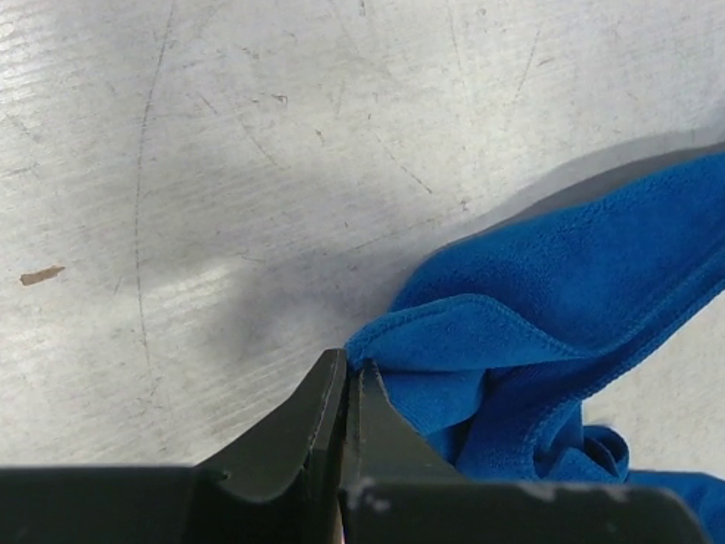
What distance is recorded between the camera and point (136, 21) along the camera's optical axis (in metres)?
0.162

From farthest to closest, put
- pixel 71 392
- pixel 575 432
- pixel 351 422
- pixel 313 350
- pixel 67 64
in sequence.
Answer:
1. pixel 575 432
2. pixel 313 350
3. pixel 71 392
4. pixel 67 64
5. pixel 351 422

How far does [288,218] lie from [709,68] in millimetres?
192

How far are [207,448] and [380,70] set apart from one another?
0.494 feet

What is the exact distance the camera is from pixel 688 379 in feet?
1.061

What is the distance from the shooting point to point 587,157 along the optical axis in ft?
0.783

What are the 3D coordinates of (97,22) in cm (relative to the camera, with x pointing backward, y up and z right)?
(-15.9, 6.7, -7.1)

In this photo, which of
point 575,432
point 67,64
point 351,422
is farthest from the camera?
point 575,432

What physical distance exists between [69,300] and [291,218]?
0.075 meters

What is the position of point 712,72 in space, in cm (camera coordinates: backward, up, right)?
(-24.9, 8.5, 15.0)

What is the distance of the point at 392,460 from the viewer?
3.14 inches

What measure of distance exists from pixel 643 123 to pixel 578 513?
0.819ft

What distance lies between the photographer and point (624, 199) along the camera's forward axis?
234 millimetres

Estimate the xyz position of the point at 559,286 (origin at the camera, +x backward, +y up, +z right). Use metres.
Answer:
(-0.219, -0.006, 0.075)

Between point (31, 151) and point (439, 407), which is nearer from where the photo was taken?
point (31, 151)

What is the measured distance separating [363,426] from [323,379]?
29mm

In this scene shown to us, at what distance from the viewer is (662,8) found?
0.227 metres

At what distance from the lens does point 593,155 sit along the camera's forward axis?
23.9cm

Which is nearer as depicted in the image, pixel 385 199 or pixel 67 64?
pixel 67 64

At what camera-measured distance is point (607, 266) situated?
0.746ft

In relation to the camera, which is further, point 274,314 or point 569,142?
point 569,142

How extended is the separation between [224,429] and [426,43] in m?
0.156

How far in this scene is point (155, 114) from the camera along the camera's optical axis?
0.564 ft
